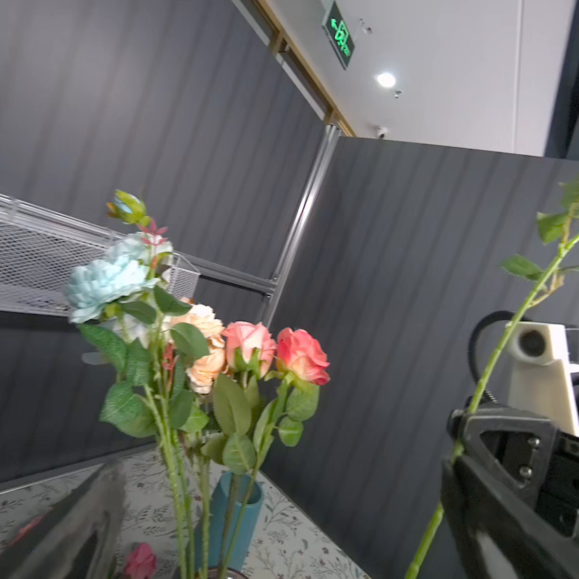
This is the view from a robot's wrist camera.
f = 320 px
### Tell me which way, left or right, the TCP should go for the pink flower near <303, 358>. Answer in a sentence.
Relative to my fingers, the pink flower near <303, 358> is on my right.

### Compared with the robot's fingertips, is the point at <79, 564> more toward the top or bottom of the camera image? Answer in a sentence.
The point at <79, 564> is nearer the bottom of the camera image than the robot's fingertips.

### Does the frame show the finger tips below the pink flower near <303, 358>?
Yes.

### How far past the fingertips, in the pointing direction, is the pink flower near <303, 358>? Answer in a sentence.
The gripper's remaining advance to be level with the pink flower near <303, 358> is 25.8 cm.

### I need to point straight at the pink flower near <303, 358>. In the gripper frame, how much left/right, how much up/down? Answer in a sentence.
Aligning the claw with the pink flower near <303, 358> in the gripper's frame takes 2.2 cm right and 16.4 cm down.

